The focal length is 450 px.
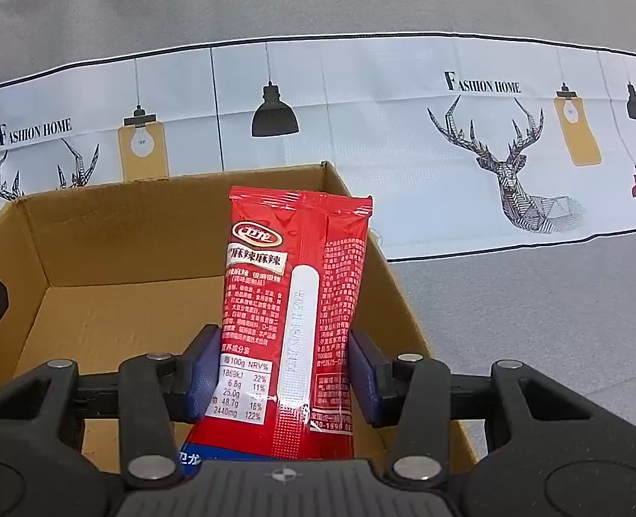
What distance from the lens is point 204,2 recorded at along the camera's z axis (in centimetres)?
48.5

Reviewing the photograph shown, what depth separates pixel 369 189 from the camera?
1.797 ft

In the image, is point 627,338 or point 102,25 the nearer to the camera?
point 627,338

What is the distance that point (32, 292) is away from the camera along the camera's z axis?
34.4 centimetres

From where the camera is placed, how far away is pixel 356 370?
0.408 ft

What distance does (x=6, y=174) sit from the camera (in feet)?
1.633

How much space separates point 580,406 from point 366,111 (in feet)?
1.710

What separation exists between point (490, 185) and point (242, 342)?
49.5 cm

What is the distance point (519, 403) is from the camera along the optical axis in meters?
0.076

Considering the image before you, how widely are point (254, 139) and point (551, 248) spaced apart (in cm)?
38.5

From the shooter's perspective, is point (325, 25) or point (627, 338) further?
point (325, 25)

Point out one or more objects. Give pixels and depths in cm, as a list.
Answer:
- red snack packet (299, 310): 15.0 cm

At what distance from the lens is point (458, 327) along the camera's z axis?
0.389 m

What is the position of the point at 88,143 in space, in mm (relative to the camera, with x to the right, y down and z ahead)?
(-289, -143, 503)

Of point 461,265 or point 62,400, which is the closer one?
point 62,400

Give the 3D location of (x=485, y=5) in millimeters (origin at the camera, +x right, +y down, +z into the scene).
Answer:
(253, -363, 552)

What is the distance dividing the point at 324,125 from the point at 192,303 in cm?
29.0

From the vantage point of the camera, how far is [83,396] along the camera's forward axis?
81mm
